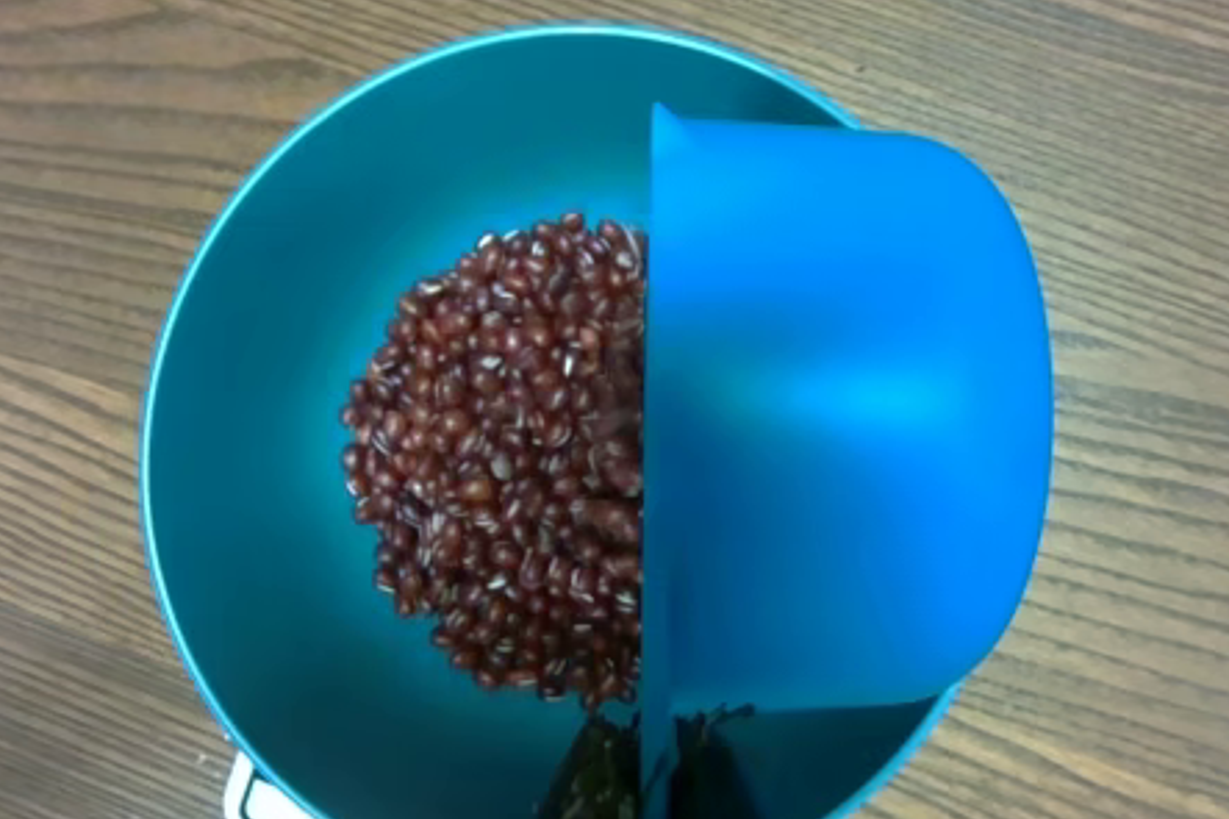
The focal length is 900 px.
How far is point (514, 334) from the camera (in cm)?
21.6
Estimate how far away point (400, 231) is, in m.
0.213
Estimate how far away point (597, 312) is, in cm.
21.8
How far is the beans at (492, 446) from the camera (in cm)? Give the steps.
Physical size ≈ 11.2 cm
Opposite edges: (490, 686), (494, 233)
Apparent size = √((494 - 490)² + (686 - 233)²) = 453 px
Depth = focal length × physical size / apparent size = 900 × 11.2 / 453 = 22.3 cm
